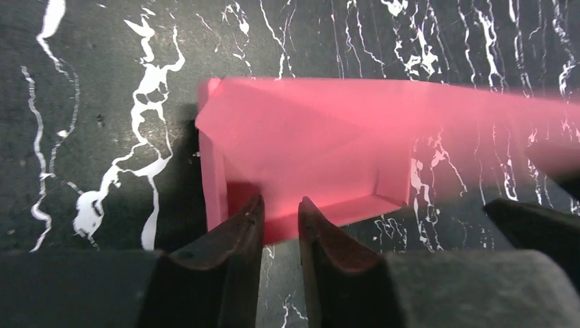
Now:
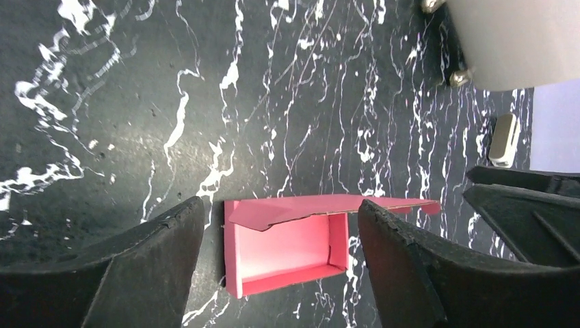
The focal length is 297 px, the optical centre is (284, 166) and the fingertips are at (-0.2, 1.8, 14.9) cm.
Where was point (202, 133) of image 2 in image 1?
[105, 6]
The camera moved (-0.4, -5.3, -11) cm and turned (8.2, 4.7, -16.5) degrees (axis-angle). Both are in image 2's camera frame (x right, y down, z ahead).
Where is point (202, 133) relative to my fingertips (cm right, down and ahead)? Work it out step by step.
Same point in image 1: (105, 6)
Lens distortion: small
With the camera's turn undone = (105, 6) rotated by (-8.2, -4.7, 16.5) degrees = (132, 6)
Disparity in y = 6 − 133 = -127 px
Pixels from centre = 6 − 166 = -160 px
Depth = (focal length × move down − pixels from centre × move ahead) ÷ disparity = (297 × (-5.3) − (-160) × (-11)) ÷ (-127) = (-1574.1 − 1760) ÷ (-127) = -3334.1 ÷ (-127) = 26.3 cm
Right of the camera = (x − centre x) × depth ÷ focal length = (202 − 284) × 26.3 ÷ 297 = -7.3 cm
Down from the camera = (y − centre y) × depth ÷ focal length = (133 − 166) × 26.3 ÷ 297 = -2.9 cm
From the fingertips = (right, down, depth) − fingertips = (-7.3, -2.9, 26.3) − (-0.2, 1.8, 14.9) = (-7.1, -4.7, 11.4) cm
Between the fingers? no
